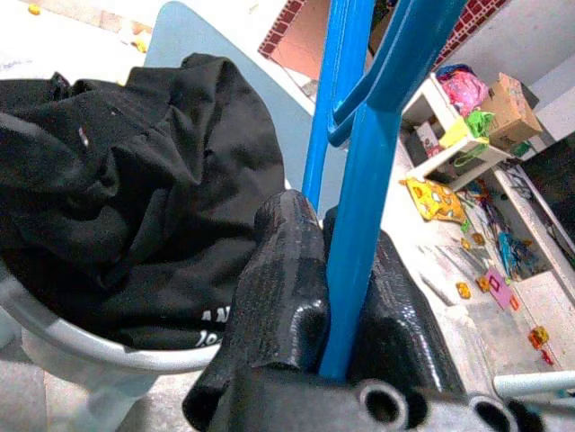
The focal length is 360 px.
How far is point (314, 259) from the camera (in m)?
0.064
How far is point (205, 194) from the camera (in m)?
0.274
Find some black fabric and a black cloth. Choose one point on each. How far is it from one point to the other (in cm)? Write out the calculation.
Black fabric: at (268, 301), depth: about 5.9 cm
Black cloth: at (135, 184), depth: about 23.3 cm
Difference across the image: about 10.0 cm
Depth difference = 23.3 - 5.9 = 17.4 cm
Distance = sqrt(difference across the image^2 + depth difference^2) = sqrt(10.0^2 + 17.4^2) = 20.1 cm
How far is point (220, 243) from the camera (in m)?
0.292
